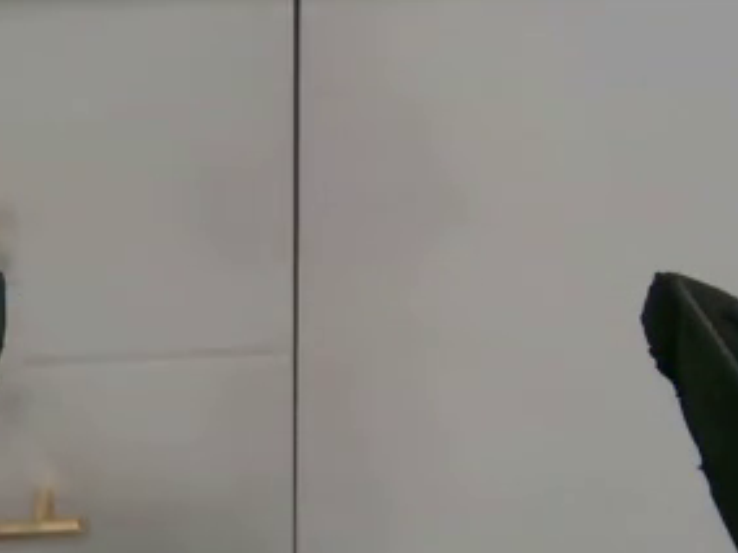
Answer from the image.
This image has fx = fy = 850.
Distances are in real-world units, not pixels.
The spot at pixel 398,40 and the spot at pixel 419,432 sit about 29.6 cm from each other.
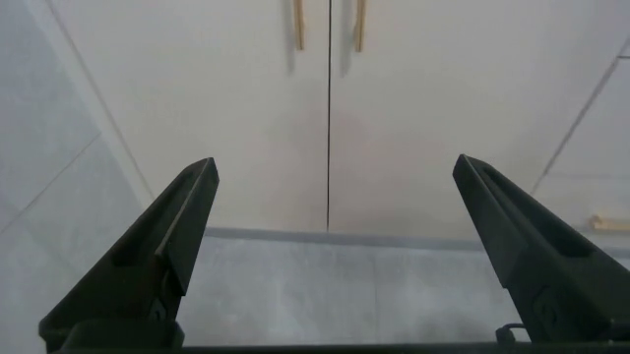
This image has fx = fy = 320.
The spot at pixel 416,326 and the spot at pixel 57,173 sit about 78.0 cm from each other.
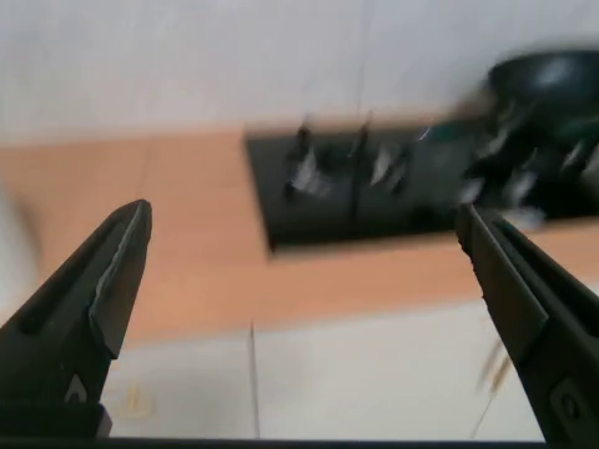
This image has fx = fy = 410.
The spot at pixel 210,218 and the spot at pixel 574,233 sit about 47.7 cm from each other.
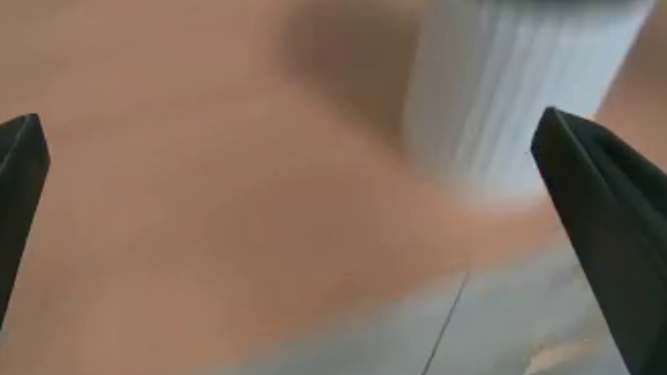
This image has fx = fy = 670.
The spot at pixel 420,53 and the spot at pixel 467,159 sit about 8.9 cm from each other.
